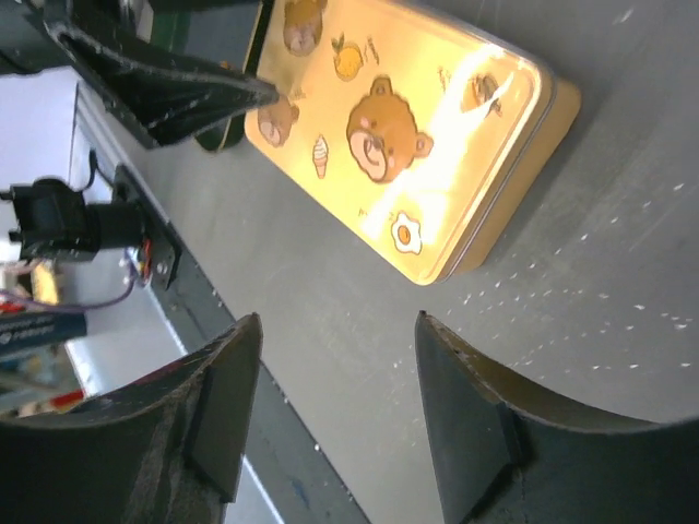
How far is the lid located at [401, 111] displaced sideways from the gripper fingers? 1.2 inches right.
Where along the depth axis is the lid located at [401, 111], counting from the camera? Around 8.5 inches.
